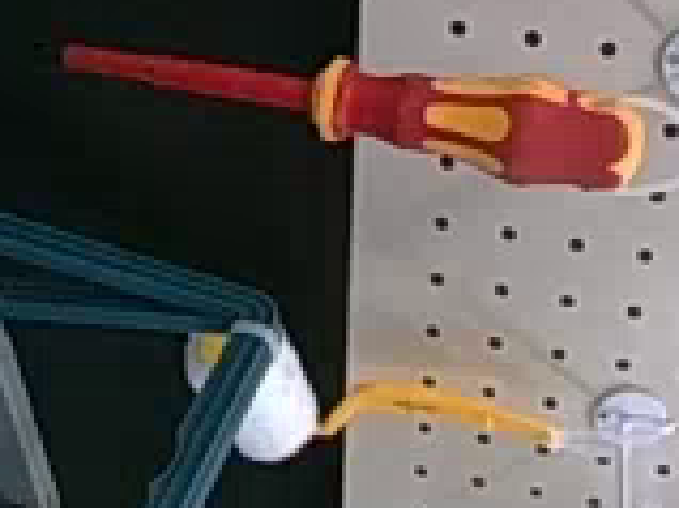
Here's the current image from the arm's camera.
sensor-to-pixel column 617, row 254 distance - 14.9 in
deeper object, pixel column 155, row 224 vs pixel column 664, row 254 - pixel column 155, row 224
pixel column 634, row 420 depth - 16.3 in
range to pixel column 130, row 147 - 17.1 in
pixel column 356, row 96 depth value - 11.1 in
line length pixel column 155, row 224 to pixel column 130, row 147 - 1.6 in
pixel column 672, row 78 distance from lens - 13.0 in
